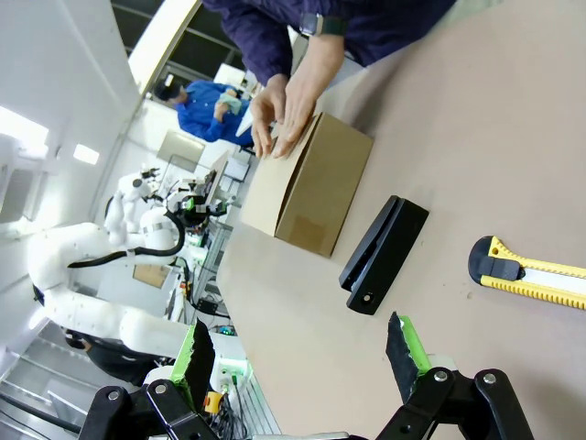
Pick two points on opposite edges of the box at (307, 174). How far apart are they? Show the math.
True size ≈ 18.1 cm
Edge pixels: (283, 240), (330, 115)
Size in the image = sqrt((330 - 283)^2 + (240 - 115)^2) = 134 px
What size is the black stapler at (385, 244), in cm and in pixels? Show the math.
True size ≈ 12.1 cm
Edge pixels: (350, 307), (410, 201)
Size in the image = sqrt((410 - 350)^2 + (307 - 201)^2) = 122 px
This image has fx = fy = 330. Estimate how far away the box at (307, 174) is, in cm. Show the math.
Depth = focal length * true size / size in the image = 330 * 18.1 / 134 = 44.6 cm
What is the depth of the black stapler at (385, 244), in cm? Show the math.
Depth = focal length * true size / size in the image = 330 * 12.1 / 122 = 32.7 cm
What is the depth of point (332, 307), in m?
0.408
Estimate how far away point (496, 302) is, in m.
0.207
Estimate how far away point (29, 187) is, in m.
2.494
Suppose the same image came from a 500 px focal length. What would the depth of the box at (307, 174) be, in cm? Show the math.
Depth = focal length * true size / size in the image = 500 * 18.1 / 134 = 67.5 cm
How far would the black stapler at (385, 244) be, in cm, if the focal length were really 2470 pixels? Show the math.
Depth = focal length * true size / size in the image = 2470 * 12.1 / 122 = 245.0 cm
